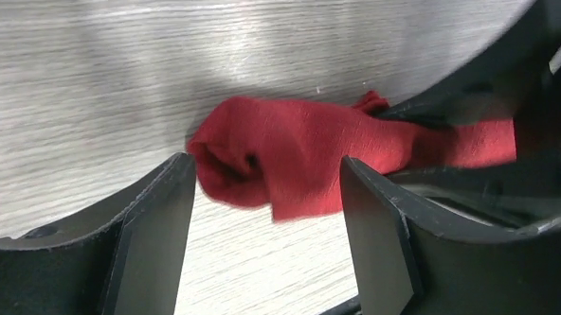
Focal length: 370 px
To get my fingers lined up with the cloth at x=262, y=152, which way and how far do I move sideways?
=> left: 0.2 cm
